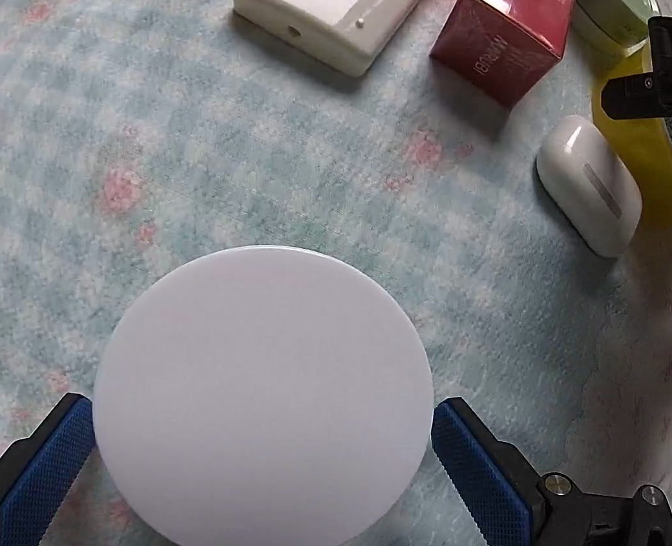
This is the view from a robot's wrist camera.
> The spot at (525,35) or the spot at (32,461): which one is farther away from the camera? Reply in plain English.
Of the spot at (525,35) and the spot at (32,461), the more remote from the camera is the spot at (525,35).
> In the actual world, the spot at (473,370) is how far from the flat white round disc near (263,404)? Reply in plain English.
The Euclidean distance from the spot at (473,370) to the flat white round disc near (263,404) measures 0.079 meters.
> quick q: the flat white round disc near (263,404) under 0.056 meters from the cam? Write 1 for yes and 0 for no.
0
